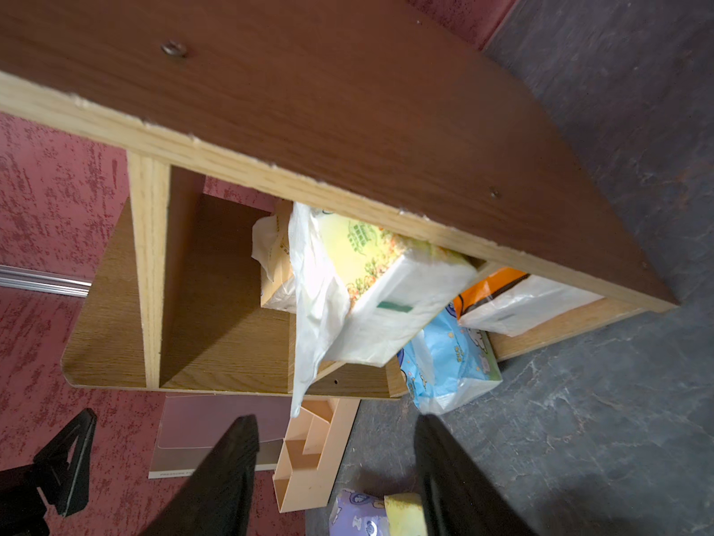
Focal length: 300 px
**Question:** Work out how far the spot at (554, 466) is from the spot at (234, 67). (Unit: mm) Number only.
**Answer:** 347

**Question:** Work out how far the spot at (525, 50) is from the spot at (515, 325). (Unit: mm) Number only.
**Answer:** 309

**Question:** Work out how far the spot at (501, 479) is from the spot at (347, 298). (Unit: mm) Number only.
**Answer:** 271

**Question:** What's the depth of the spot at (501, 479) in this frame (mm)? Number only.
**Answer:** 304

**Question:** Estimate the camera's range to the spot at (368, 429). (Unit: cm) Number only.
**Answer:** 50.0

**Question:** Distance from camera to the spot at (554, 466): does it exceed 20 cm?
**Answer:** yes

